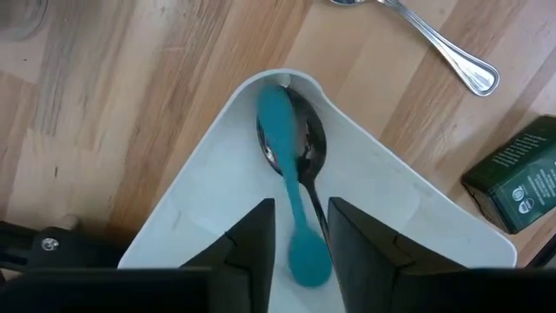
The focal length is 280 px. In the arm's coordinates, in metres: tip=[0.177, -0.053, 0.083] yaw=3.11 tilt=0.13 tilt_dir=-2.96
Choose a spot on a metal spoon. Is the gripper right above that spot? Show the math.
Metal spoon: at (308, 143)
Going straight down, the gripper lands at: (282, 156)
Offset right in the picture ≈ 0.017 m
Offset up in the picture ≈ 0.007 m
Picture right, in the arm's axes = (cos(yaw), sin(yaw)) = (cos(3.11), sin(3.11)) = (-1.000, 0.032)
Picture up, in the arm's axes = (-sin(yaw), cos(yaw)) = (-0.032, -1.000)
Move = offset right × picture right + offset up × picture up = 0.017 × (-1.000, 0.032) + 0.007 × (-0.032, -1.000) = (-0.017, -0.006) m
Target = tip + move = (0.177, -0.053) + (-0.017, -0.006) = (0.160, -0.059) m
Length of the move = √((-0.017)² + (-0.006)²) = 0.018 m
Lined up (within 0.02 m)? 0.018 < 0.02, so yes
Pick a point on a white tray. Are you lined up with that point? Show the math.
White tray: at (217, 200)
Going straight down, the gripper lands at: (282, 156)
Offset right in the picture ≈ -0.045 m
Offset up in the picture ≈ -0.042 m
Picture right, in the arm's axes = (cos(yaw), sin(yaw)) = (cos(3.11), sin(3.11)) = (-1.000, 0.032)
Picture up, in the arm's axes = (-sin(yaw), cos(yaw)) = (-0.032, -1.000)
Move = offset right × picture right + offset up × picture up = -0.045 × (-1.000, 0.032) + (-0.042) × (-0.032, -1.000) = (0.046, 0.041) m
Target = tip + move = (0.177, -0.053) + (0.046, 0.041) = (0.223, -0.012) m
Length of the move = √(0.046² + 0.041²) = 0.062 m
Lined up (within 0.02 m)? 0.062 ≥ 0.02, so no
